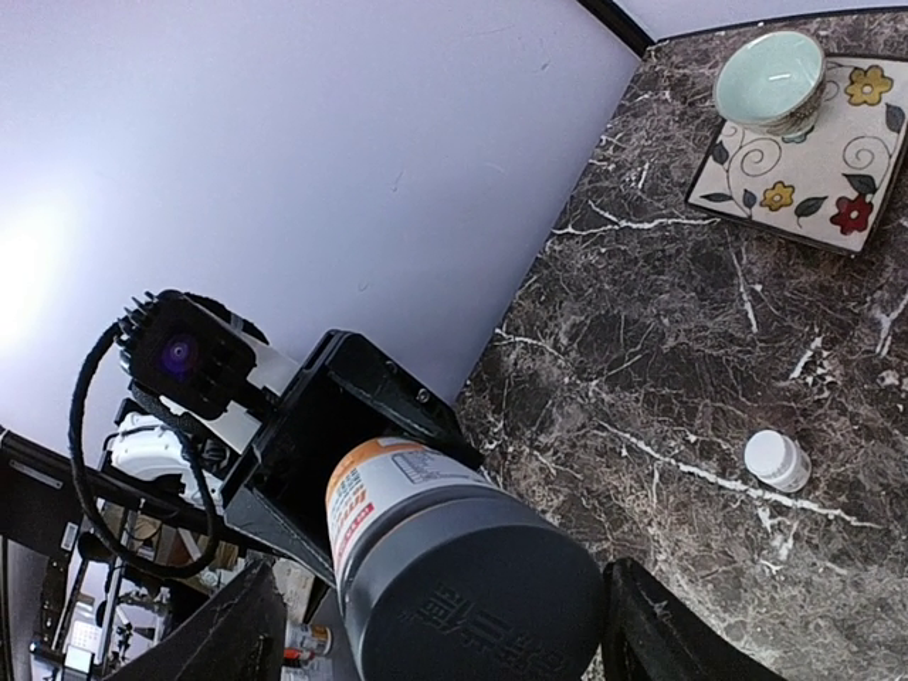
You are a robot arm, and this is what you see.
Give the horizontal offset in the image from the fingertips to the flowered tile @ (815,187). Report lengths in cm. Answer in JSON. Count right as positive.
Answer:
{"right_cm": 31.4}
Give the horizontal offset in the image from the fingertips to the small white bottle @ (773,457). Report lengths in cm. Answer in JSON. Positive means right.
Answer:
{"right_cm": 19.9}
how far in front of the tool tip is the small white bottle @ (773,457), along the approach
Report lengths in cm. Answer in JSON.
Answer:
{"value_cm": 12.5}
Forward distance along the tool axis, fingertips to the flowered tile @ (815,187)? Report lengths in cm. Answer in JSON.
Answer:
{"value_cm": 27.7}
